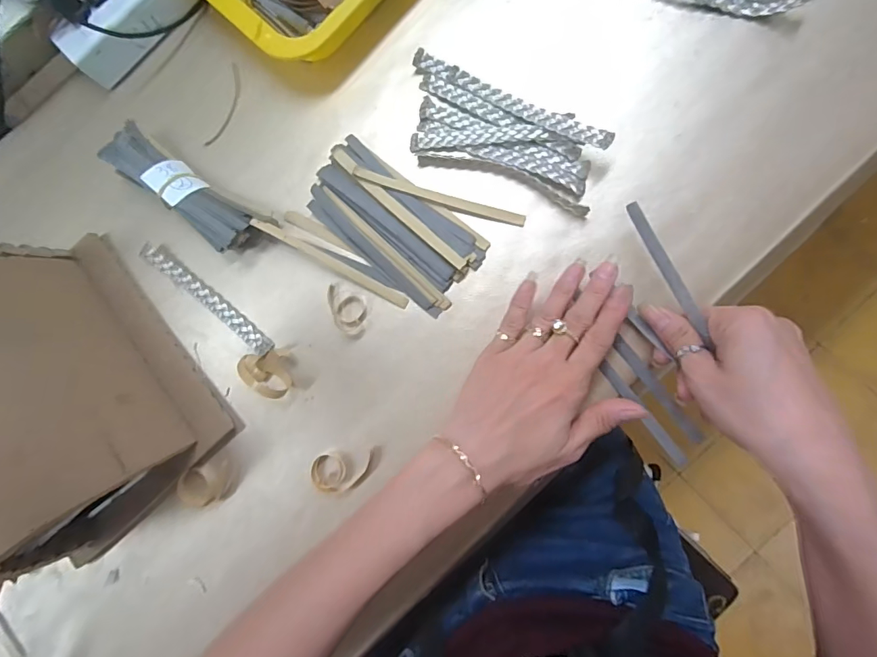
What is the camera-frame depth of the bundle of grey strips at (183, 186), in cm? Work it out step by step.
Edges: (110, 141), (248, 238)
Real size across the line of sight ≈ 13.6 cm
Size in the image = √((248 − 110)² + (238 − 141)²) = 169 px
Focal length ≈ 460 px
Distance from the camera = focal length × real size / size in the image = 460 × 13.6 / 169 = 37.0 cm
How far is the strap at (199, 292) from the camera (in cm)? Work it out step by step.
Edges: (145, 244), (269, 351)
Real size across the line of sight ≈ 13.1 cm
Size in the image = √((269 − 145)² + (351 − 244)²) = 164 px
Distance from the camera = focal length × real size / size in the image = 460 × 13.1 / 164 = 36.7 cm
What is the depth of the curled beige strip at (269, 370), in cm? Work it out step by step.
Edges: (236, 365), (294, 365)
Real size across the line of sight ≈ 4.4 cm
Size in the image = 294 − 236 = 58 px
Distance from the camera = focal length × real size / size in the image = 460 × 4.4 / 58 = 34.9 cm
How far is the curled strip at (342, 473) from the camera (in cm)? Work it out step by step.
Edges: (310, 473), (371, 469)
Real size across the line of sight ≈ 4.6 cm
Size in the image = √((371 − 310)² + (473 − 469)²) = 61 px
Distance from the camera = focal length × real size / size in the image = 460 × 4.6 / 61 = 34.7 cm
